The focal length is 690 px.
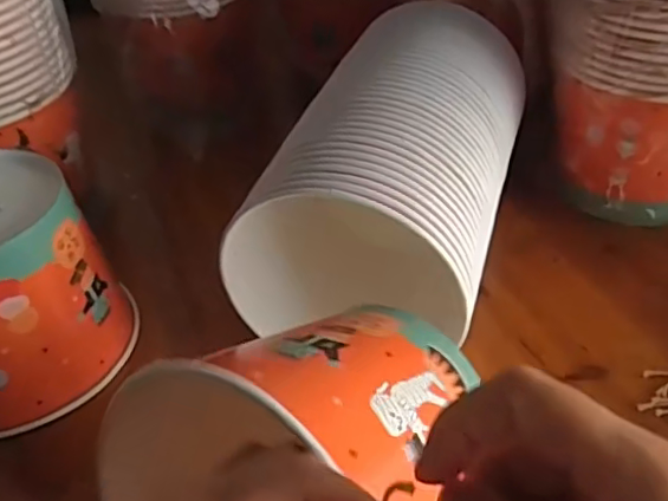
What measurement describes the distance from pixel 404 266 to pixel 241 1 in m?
0.34

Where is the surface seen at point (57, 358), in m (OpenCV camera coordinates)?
(-0.186, 0.073, 0.475)

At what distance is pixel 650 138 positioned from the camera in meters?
0.53

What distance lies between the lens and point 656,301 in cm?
52.7

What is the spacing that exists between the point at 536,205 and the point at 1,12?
0.45 meters

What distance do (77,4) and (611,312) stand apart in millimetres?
602

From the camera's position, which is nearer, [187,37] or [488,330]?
[488,330]

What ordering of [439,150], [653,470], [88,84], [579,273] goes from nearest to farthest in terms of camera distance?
[653,470] → [439,150] → [579,273] → [88,84]

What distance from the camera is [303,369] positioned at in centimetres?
29.0

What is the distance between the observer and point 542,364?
485 millimetres

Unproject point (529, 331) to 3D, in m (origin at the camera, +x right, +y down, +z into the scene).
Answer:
(0.147, 0.061, 0.508)

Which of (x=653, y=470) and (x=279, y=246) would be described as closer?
(x=653, y=470)

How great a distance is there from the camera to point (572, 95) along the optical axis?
0.54 m

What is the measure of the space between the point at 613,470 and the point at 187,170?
0.62 meters

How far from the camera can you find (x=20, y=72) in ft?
1.76

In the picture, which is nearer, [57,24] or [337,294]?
[337,294]

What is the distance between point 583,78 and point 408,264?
0.20m

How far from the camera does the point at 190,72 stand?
2.268 ft

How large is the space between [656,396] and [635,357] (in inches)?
1.38

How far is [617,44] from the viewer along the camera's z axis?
47.9cm

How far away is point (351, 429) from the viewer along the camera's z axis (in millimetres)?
270

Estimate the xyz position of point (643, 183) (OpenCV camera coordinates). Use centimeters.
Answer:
(25.9, -5.6, 55.8)

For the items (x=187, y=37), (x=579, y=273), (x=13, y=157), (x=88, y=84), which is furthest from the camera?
(x=88, y=84)
